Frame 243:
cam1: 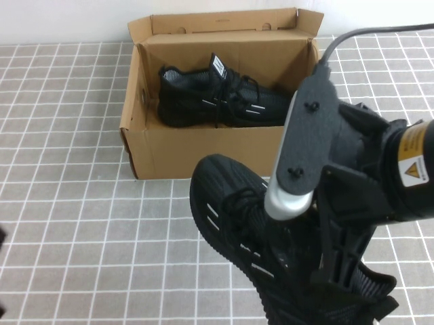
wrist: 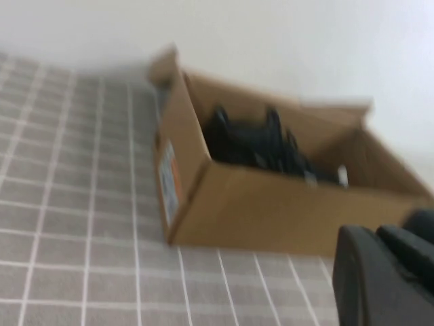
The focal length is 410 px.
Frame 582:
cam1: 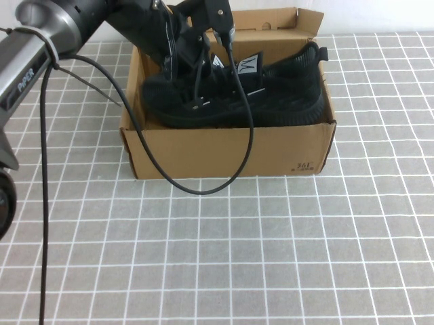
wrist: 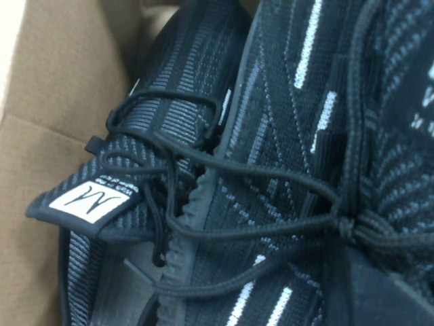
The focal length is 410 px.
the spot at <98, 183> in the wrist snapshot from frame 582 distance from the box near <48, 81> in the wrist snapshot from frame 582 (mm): 66
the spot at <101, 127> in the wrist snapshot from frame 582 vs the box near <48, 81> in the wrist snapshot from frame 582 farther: spot at <101, 127> in the wrist snapshot from frame 582
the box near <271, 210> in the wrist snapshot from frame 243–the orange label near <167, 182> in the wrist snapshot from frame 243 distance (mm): 124
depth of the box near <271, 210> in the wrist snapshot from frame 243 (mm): 442
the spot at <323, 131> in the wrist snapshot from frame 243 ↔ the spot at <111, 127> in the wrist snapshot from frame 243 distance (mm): 320
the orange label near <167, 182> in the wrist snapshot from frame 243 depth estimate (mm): 475
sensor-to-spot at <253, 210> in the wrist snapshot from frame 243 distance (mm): 436
